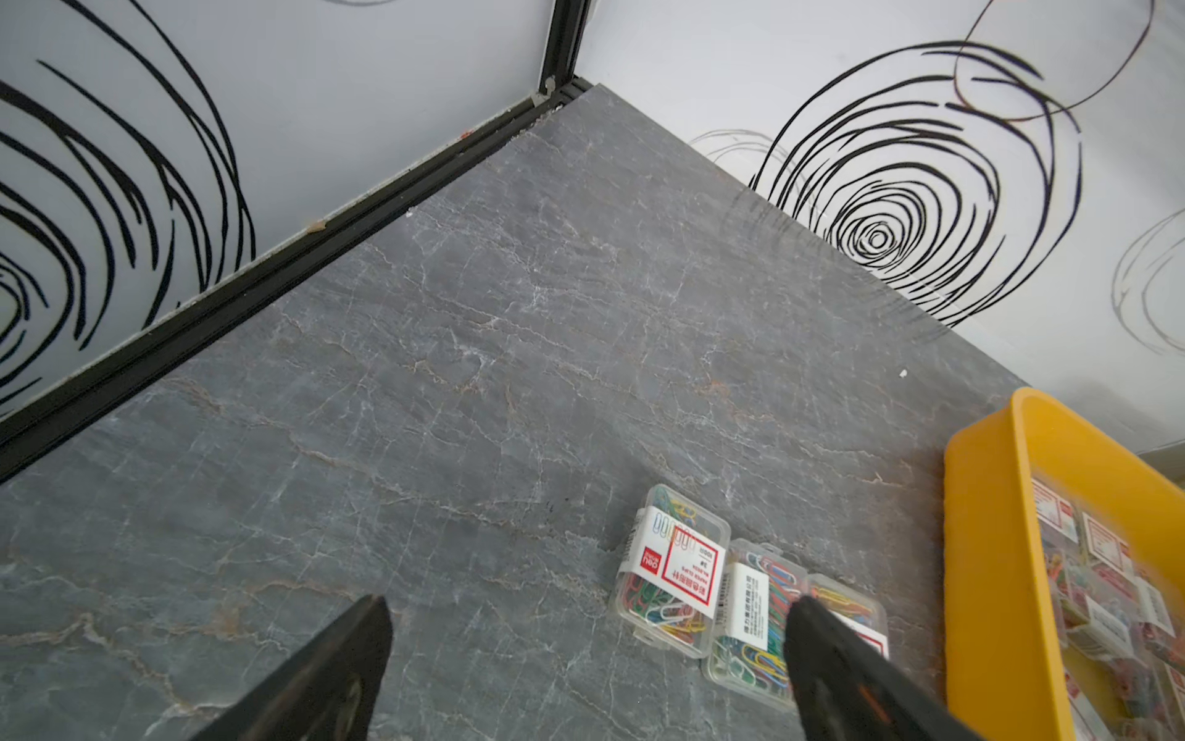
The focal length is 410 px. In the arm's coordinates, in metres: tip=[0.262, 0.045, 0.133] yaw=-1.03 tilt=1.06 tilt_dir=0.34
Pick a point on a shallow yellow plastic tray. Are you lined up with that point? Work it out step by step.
Shallow yellow plastic tray: pixel (1006, 688)
Going straight down, the gripper lands at: (499, 632)
Gap right in the picture ≈ 0.265 m
Gap up in the picture ≈ -0.026 m
Picture right, in the arm's axes = (cos(yaw), sin(yaw)) = (cos(-1.03), sin(-1.03)) = (0.515, -0.857)
Picture up, in the arm's axes = (-sin(yaw), cos(yaw)) = (0.857, 0.515)
Move = gap right × picture right + gap up × picture up = 0.265 × (0.515, -0.857) + (-0.026) × (0.857, 0.515) = (0.114, -0.240) m
New position = tip + move = (0.262, 0.045) + (0.114, -0.240) = (0.376, -0.195) m
Length of the move = √(0.114² + (-0.240)²) = 0.266 m
Lined up (within 0.02 m)? 0.266 ≥ 0.02, so no
